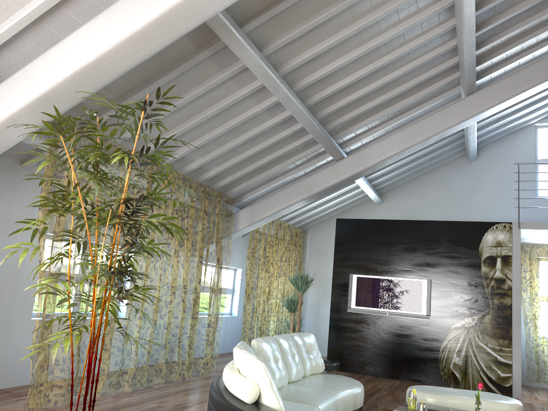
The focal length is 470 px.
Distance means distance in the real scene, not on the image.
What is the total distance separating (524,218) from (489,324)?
266 centimetres

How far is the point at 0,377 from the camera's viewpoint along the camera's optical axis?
473 cm

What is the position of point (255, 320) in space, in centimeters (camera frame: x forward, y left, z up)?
(1777, 71, -430)

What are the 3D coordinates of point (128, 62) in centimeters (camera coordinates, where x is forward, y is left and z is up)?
(335, 102, 101)

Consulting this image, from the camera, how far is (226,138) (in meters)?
5.91

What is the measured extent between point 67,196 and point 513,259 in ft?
21.7

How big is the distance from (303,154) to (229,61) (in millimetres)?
2622

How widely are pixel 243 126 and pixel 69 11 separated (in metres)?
2.59

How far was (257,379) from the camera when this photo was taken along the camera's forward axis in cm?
289

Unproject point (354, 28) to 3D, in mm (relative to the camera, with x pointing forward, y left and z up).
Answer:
(4690, -796, 1753)

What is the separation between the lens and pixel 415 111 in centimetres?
692

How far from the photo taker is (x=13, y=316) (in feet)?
15.9

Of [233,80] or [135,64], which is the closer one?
[135,64]

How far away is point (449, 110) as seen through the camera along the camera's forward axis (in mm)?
6538

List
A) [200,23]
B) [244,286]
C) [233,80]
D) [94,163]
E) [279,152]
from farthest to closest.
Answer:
1. [244,286]
2. [279,152]
3. [233,80]
4. [94,163]
5. [200,23]

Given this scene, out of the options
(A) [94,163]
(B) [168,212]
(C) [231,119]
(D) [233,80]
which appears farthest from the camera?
(B) [168,212]

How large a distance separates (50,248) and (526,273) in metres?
12.1

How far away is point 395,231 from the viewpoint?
808 centimetres

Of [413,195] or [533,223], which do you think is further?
[413,195]

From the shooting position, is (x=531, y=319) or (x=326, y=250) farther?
(x=531, y=319)

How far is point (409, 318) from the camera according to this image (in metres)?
7.71

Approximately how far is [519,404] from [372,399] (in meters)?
1.79

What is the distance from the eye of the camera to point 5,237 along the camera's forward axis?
476cm
